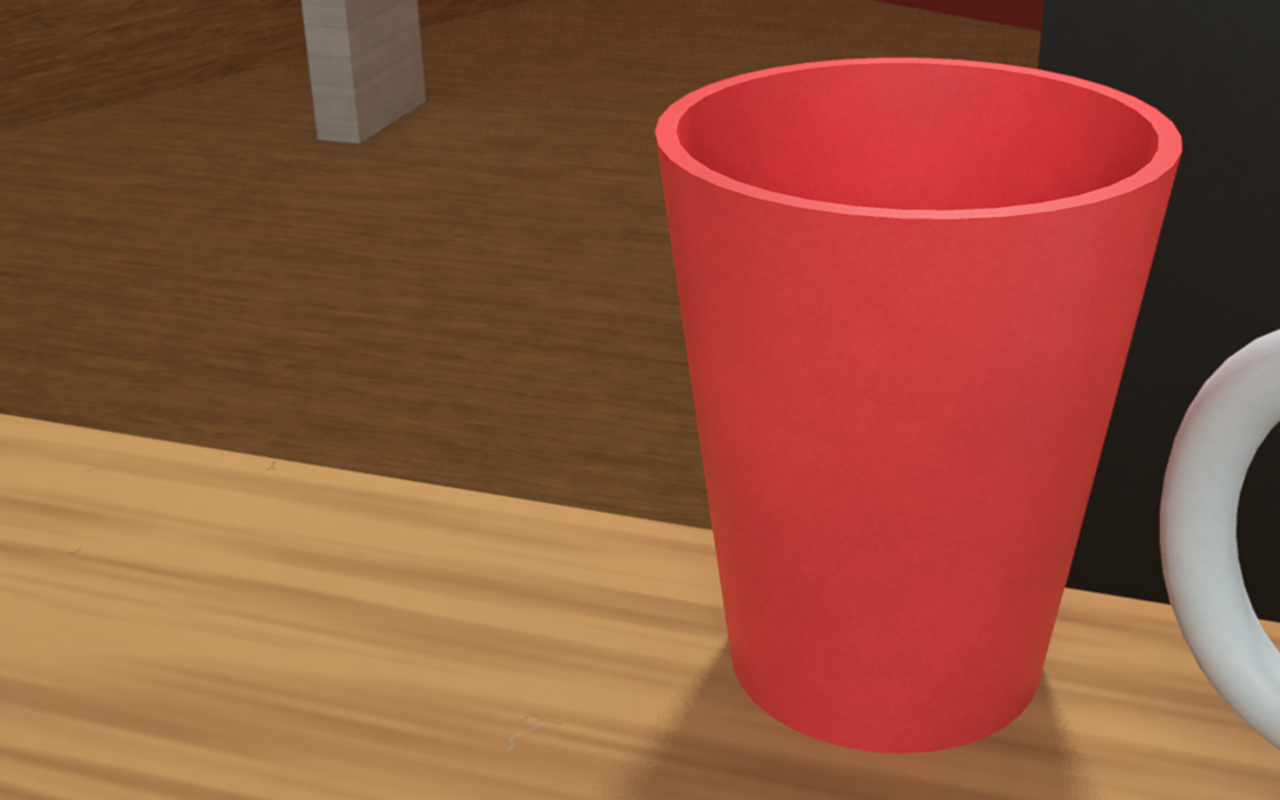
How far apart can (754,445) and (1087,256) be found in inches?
2.09

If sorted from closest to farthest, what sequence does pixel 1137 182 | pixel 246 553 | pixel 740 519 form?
pixel 1137 182, pixel 740 519, pixel 246 553

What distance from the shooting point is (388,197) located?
2939mm

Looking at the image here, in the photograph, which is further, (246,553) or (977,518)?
(246,553)

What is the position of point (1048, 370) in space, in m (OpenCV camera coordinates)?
(0.054, -0.004, 0.215)

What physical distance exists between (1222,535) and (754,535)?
0.065m

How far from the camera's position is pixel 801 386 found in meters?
0.219

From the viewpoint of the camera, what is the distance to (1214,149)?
1.375 meters

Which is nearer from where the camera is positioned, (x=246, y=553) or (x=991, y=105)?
(x=991, y=105)

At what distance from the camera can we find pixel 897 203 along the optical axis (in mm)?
269

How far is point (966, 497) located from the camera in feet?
0.732

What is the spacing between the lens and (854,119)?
0.264 metres

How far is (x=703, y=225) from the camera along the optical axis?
0.717ft

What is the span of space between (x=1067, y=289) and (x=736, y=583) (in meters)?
0.073

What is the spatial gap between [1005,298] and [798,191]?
66 mm

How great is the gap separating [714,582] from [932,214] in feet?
0.366

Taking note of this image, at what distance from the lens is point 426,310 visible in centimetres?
248.3

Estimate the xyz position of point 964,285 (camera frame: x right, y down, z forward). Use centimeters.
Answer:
(4.1, -1.4, 20.4)

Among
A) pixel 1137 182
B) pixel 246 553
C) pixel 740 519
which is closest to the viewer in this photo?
pixel 1137 182

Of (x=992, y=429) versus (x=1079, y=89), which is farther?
(x=1079, y=89)

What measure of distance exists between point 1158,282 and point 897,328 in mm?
1309

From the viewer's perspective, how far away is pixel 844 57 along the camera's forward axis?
3.704 metres

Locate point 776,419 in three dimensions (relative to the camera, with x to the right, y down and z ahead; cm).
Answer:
(1.9, 0.3, 22.4)
